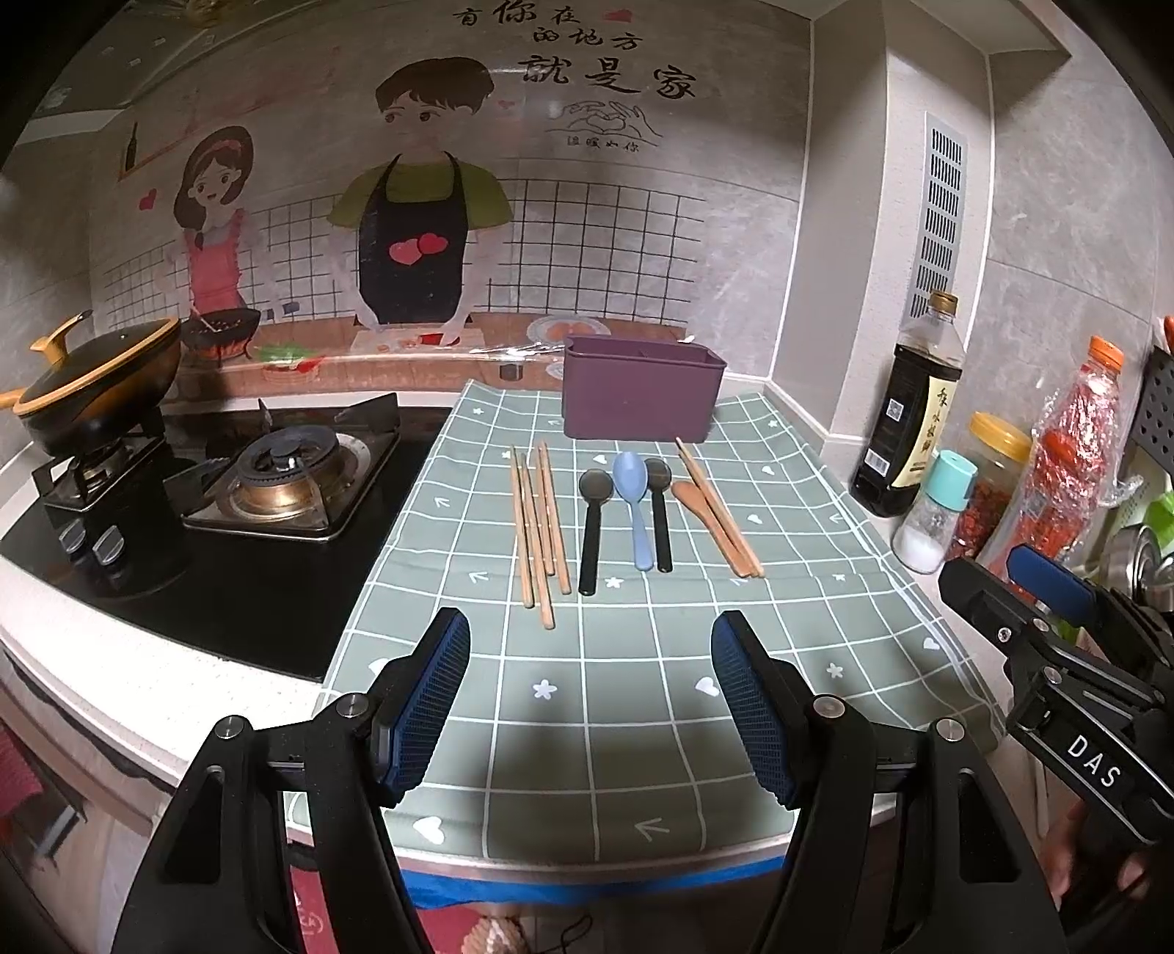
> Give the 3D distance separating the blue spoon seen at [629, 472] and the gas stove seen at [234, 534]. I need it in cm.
39
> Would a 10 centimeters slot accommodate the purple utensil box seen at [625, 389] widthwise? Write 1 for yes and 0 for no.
0
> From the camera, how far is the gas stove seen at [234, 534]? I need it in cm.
32
